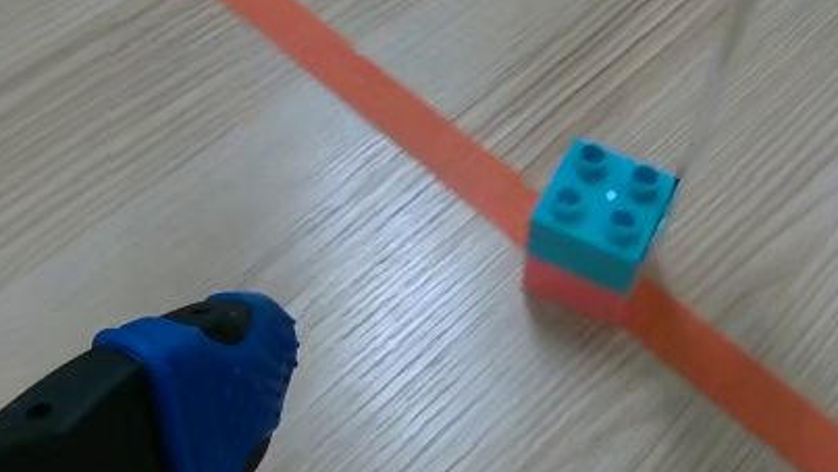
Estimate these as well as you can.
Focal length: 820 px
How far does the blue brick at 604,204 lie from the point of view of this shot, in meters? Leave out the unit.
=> 0.224
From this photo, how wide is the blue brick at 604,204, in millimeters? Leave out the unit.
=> 32
